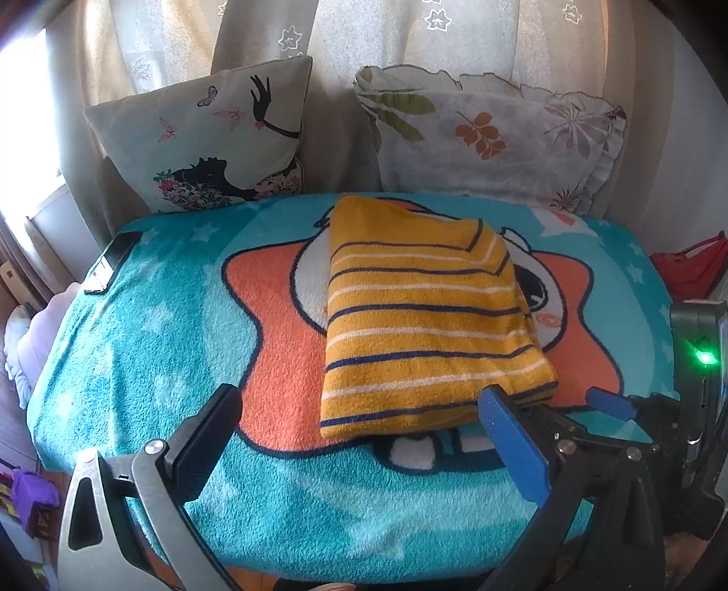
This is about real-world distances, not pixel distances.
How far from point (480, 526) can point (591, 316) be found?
0.302 metres

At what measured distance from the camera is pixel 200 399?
9.25 inches

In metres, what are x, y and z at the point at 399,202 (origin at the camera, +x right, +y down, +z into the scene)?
(0.063, -0.165, 0.432)

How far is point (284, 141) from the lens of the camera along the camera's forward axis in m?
0.348

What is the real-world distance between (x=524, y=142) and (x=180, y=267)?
561 mm

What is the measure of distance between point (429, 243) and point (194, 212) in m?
0.433

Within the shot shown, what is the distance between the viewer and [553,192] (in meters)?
0.401

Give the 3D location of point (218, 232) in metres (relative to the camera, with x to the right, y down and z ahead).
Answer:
(-0.231, -0.115, 0.402)

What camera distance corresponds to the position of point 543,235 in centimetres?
38.6

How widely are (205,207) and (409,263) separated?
39.9 cm

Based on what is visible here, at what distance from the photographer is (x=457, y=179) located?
1.366 feet

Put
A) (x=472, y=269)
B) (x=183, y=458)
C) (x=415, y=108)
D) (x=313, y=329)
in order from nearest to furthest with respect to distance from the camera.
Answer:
(x=183, y=458) < (x=472, y=269) < (x=313, y=329) < (x=415, y=108)

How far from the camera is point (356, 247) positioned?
0.899ft

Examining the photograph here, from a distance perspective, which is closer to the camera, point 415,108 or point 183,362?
point 183,362

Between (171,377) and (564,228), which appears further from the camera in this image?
(564,228)

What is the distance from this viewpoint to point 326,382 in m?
0.208

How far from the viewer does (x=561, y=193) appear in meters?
0.403
